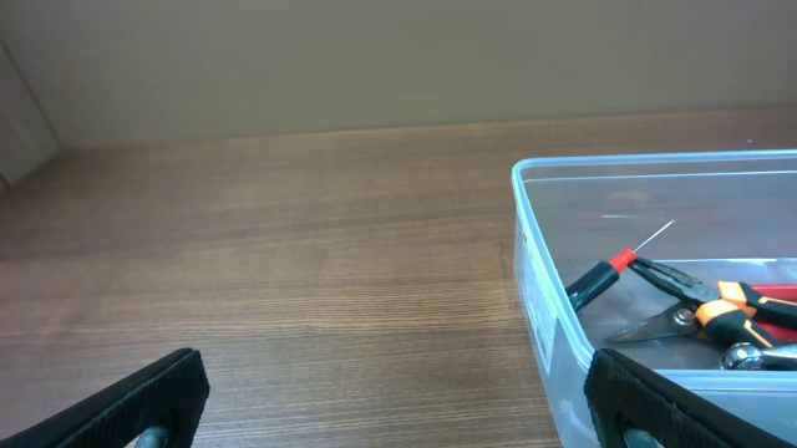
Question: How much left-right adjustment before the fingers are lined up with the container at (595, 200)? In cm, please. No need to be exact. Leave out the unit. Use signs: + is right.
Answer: +15

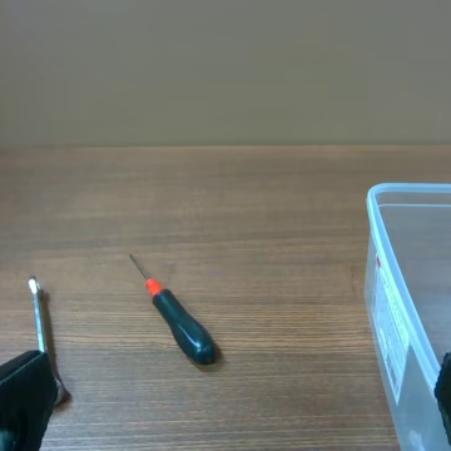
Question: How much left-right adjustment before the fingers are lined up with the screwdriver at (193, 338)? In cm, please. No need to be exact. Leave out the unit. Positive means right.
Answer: -4

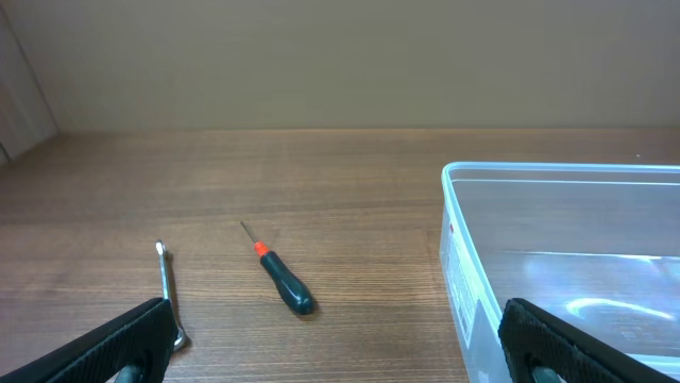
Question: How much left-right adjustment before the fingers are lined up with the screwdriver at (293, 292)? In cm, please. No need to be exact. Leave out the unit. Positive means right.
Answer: -4

